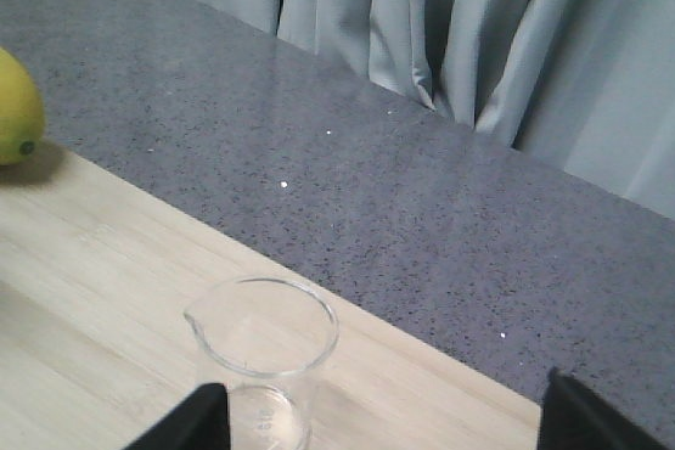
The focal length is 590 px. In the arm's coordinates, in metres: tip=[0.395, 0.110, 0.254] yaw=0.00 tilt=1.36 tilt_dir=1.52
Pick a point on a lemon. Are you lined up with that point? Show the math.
Lemon: at (22, 121)
Going straight down, the gripper lands: below the picture
Error right in the picture ≈ -0.180 m
Error up in the picture ≈ 0.223 m
Picture right, in the arm's axes = (cos(yaw), sin(yaw)) = (cos(0.00), sin(0.00)) = (1.000, 0.000)
Picture up, in the arm's axes = (-sin(yaw), cos(yaw)) = (0.000, 1.000)
Move = error right × picture right + error up × picture up = -0.180 × (1.000, 0.000) + 0.223 × (0.000, 1.000) = (-0.180, 0.223) m
Target = tip + move = (0.395, 0.110) + (-0.180, 0.223) = (0.215, 0.333) m
Distance to move = √((-0.180)² + 0.223²) = 0.287 m
Lined up (within 0.02 m)? 0.287 ≥ 0.02, so no
